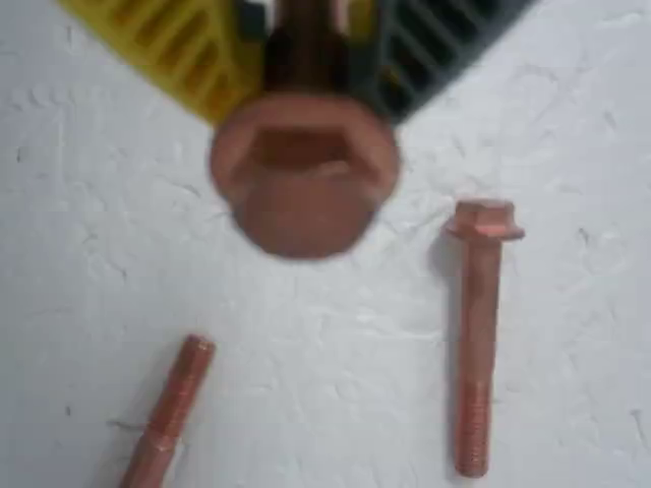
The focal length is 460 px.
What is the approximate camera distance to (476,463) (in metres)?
0.221

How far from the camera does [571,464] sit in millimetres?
221

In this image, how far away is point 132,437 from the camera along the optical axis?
25.7 centimetres

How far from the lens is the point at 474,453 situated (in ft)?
0.727

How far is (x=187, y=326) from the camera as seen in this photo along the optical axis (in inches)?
10.32

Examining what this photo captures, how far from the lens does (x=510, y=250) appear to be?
238 mm

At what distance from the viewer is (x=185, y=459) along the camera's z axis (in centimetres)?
25.2

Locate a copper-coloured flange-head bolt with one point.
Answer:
(303, 178)
